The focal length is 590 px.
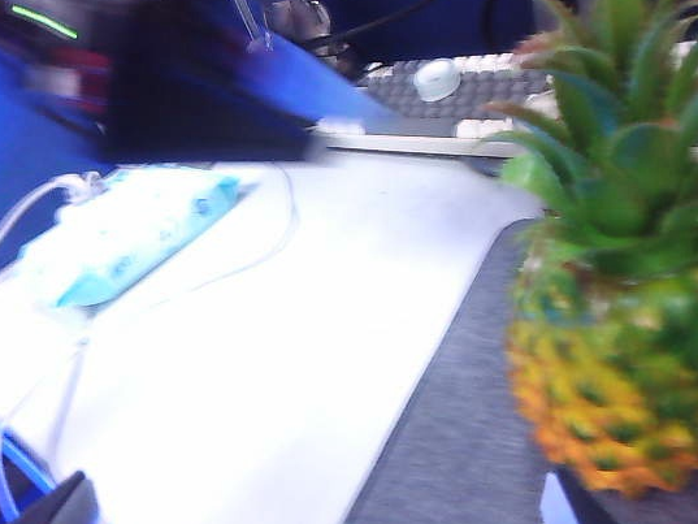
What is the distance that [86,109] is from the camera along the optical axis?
20.5cm

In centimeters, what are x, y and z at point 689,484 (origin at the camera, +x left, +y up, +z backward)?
(-15.6, -10.2, -26.8)

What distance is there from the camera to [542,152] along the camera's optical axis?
0.654 ft

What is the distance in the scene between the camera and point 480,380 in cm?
35.1

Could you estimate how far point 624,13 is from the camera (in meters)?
0.170

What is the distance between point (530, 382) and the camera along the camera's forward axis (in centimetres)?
25.7

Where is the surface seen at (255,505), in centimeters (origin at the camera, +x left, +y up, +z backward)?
(5.6, -14.5, -36.2)

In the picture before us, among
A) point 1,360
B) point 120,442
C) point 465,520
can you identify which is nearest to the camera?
point 465,520

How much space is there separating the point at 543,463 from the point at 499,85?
406mm

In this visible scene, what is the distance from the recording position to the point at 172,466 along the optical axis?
40.9cm

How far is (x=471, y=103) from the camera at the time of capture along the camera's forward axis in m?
0.591

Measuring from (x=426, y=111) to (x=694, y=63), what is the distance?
46.1cm

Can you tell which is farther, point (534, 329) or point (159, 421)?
point (159, 421)

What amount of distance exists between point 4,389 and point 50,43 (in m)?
0.450

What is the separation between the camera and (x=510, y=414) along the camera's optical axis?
32.7 centimetres

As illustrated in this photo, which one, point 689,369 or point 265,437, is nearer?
point 689,369

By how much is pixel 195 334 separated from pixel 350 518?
0.252 m

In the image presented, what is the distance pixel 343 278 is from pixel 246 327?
9.1cm

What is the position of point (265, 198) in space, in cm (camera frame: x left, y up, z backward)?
(9.4, 7.2, -67.4)

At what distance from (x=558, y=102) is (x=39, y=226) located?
740 mm

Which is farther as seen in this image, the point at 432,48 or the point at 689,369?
the point at 432,48

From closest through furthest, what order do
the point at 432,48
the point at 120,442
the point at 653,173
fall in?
the point at 653,173 → the point at 120,442 → the point at 432,48

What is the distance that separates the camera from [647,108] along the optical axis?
17.2cm
